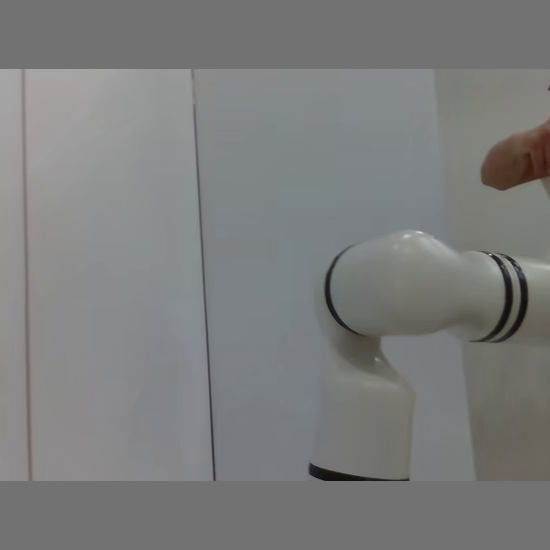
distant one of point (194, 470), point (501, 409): point (501, 409)
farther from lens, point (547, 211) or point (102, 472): point (547, 211)
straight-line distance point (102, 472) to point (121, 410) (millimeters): 77
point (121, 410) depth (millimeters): 702
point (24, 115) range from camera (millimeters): 623
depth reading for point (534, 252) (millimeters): 1659
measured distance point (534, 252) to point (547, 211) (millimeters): 120
